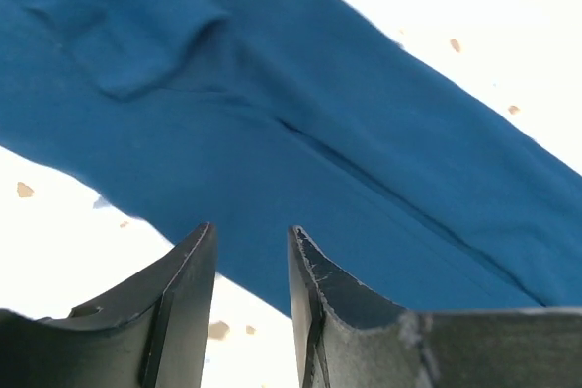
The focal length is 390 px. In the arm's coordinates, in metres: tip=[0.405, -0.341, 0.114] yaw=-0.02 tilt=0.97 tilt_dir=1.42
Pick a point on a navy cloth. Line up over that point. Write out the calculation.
Navy cloth: at (172, 67)
Where the gripper would land: (226, 225)
Error right in the image ≈ -0.035 m
Error up in the image ≈ 0.092 m
Image right, in the arm's axes = (cos(yaw), sin(yaw)) = (cos(-0.02), sin(-0.02)) = (1.000, -0.020)
Image up, in the arm's axes = (-sin(yaw), cos(yaw)) = (0.020, 1.000)
Move = error right * image right + error up * image up = -0.035 * (1.000, -0.020) + 0.092 * (0.020, 1.000) = (-0.033, 0.093) m
Goal = tip + move = (0.405, -0.341) + (-0.033, 0.093) = (0.372, -0.248) m
Length of the move = sqrt((-0.033)^2 + 0.093^2) = 0.099 m
Lined up to begin with (within 0.02 m)? 0.099 >= 0.02, so no
